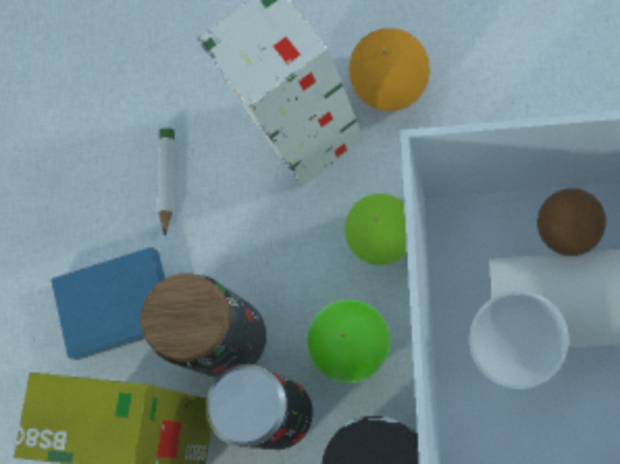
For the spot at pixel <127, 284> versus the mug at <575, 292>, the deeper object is the spot at pixel <127, 284>.
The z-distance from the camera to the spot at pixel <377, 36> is 86 centimetres.
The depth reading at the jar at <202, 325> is 76 centimetres.
